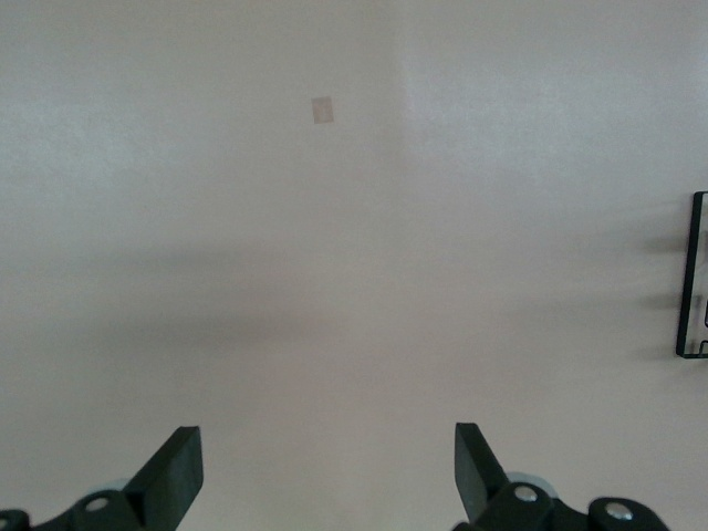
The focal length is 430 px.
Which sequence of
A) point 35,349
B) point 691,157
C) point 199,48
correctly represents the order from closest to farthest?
1. point 199,48
2. point 691,157
3. point 35,349

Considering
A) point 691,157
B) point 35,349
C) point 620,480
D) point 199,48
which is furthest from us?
point 620,480

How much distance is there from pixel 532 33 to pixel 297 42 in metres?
0.28

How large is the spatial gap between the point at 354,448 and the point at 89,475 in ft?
1.27

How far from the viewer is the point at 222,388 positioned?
59.0 centimetres

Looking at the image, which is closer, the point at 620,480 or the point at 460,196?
the point at 460,196

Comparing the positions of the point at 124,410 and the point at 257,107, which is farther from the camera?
the point at 124,410

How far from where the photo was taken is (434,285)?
0.56 metres

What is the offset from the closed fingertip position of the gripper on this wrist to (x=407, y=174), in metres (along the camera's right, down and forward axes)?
(0.073, -0.182, 0.370)

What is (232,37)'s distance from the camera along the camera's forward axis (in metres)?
0.50

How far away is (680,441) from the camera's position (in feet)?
2.03

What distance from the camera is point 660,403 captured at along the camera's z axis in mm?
606

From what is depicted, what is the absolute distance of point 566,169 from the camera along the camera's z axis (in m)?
0.54

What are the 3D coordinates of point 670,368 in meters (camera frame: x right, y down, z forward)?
(0.439, 0.138, 0.595)

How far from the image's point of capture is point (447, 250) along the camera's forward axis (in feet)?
1.82

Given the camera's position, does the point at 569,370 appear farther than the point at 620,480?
No

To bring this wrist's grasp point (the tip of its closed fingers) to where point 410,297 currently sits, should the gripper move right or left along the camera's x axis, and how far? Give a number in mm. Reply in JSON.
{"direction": "right", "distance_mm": 81}

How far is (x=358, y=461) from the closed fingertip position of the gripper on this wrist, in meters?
0.50

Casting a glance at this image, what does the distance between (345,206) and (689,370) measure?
532mm

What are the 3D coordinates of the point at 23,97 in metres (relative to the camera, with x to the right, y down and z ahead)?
(-0.398, -0.206, 0.508)

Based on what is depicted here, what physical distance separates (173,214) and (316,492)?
0.44 metres

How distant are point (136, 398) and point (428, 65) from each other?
0.58 m

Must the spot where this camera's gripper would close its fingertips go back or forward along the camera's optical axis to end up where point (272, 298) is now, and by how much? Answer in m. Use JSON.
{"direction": "forward", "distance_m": 0.400}

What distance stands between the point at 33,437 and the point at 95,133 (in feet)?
1.42

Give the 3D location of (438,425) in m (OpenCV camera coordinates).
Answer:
(0.115, 0.220, 0.607)

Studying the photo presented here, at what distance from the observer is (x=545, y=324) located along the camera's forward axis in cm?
57.8

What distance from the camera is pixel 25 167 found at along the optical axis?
1.720 feet
